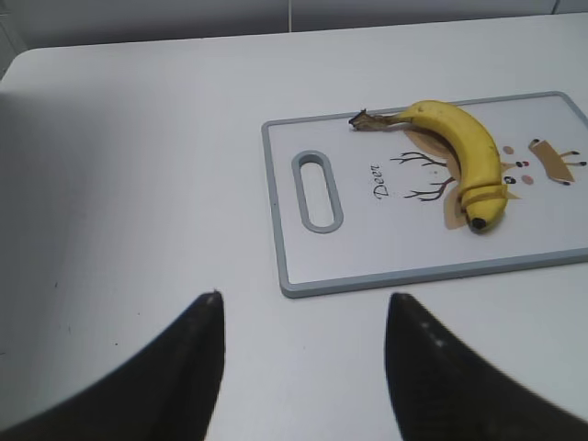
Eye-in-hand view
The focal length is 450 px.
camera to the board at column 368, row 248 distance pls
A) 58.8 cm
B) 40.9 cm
B
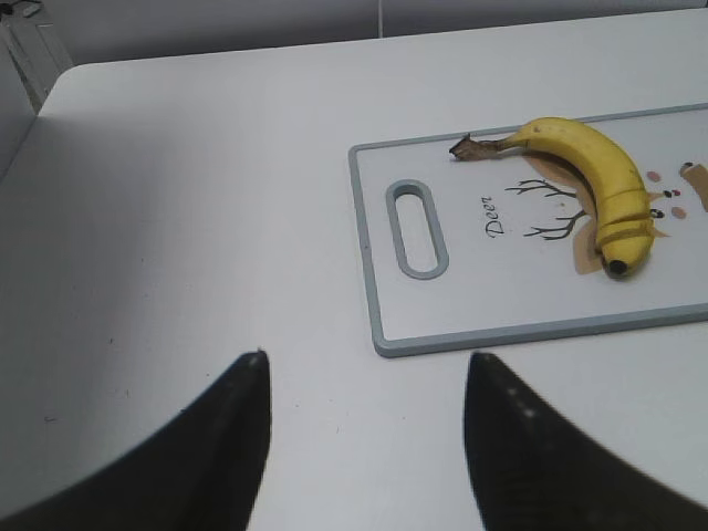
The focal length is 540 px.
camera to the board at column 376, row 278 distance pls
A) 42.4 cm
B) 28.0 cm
A
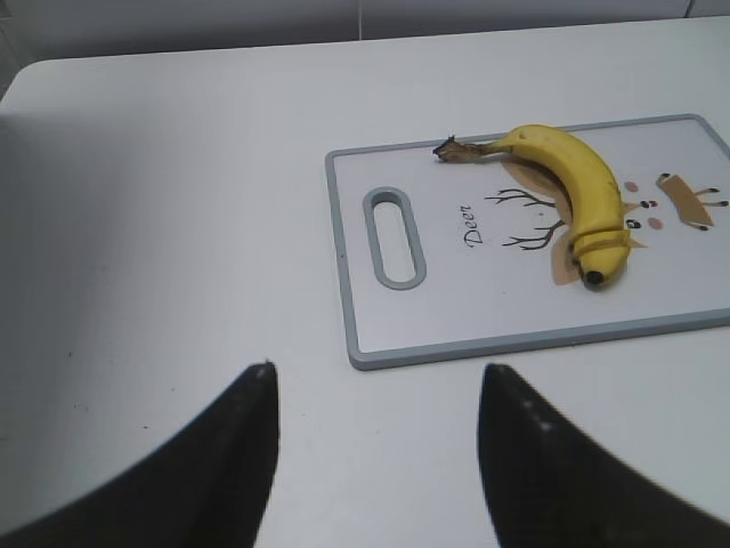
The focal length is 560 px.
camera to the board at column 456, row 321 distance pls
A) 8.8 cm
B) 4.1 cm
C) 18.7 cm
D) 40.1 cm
D
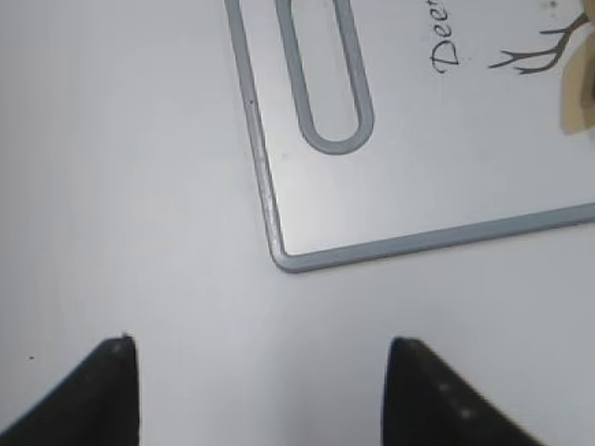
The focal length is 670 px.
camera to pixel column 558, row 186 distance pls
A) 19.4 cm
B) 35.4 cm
B
